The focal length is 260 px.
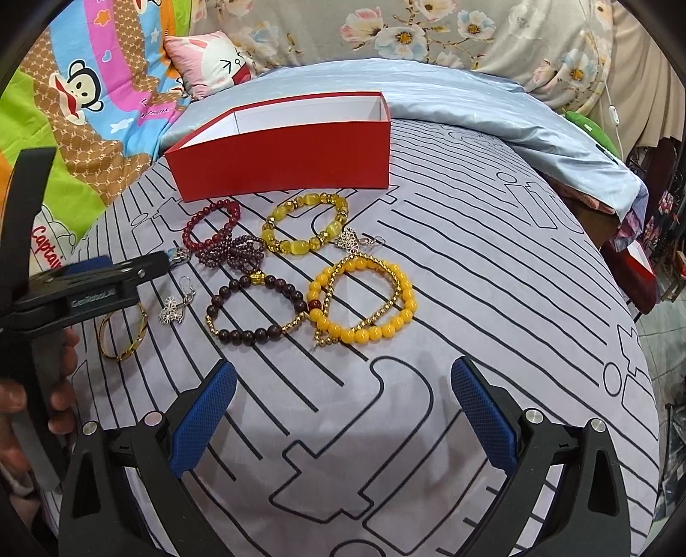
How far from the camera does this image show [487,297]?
15.3 cm

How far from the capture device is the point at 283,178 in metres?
0.231

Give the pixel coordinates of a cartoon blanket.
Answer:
(86, 107)

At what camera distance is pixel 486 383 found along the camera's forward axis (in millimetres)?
86

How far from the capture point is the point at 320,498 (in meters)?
0.090

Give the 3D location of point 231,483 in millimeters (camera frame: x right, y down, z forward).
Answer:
(-54, 93, 93)

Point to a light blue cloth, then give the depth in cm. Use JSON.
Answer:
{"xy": [471, 107], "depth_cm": 38.5}

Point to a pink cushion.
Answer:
(210, 64)

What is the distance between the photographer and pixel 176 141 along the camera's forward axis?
1.349 feet

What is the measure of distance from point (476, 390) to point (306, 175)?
217 millimetres

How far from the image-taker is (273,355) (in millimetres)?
140

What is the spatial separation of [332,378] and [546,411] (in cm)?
12.3

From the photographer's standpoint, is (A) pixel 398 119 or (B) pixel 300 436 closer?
(B) pixel 300 436

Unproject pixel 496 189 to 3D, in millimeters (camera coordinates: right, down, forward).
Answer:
(159, -104, 231)

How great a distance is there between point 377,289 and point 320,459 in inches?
4.09

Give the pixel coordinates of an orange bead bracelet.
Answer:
(365,300)

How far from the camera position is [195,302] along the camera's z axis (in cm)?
16.6

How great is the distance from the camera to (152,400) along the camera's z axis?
0.388 ft

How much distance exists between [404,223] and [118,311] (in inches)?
9.88

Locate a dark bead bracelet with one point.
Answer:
(257, 312)

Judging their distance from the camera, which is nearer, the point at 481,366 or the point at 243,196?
the point at 481,366

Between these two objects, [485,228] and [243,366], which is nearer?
[243,366]
